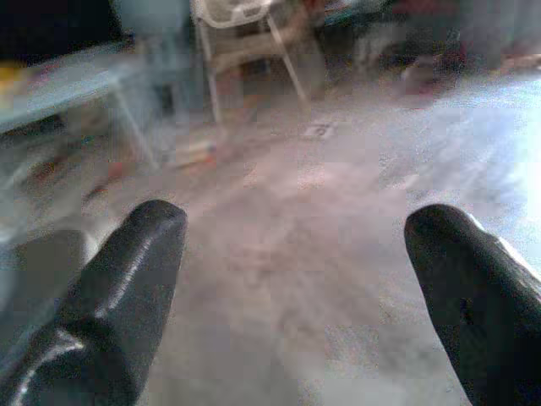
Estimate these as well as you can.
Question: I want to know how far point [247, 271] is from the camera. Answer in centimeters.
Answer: 106.0

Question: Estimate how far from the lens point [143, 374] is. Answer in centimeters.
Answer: 7.4

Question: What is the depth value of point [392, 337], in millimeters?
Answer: 857

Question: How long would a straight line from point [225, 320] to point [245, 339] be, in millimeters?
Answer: 81

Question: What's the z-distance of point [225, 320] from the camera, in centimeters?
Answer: 94.3

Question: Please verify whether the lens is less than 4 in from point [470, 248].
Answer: Yes.

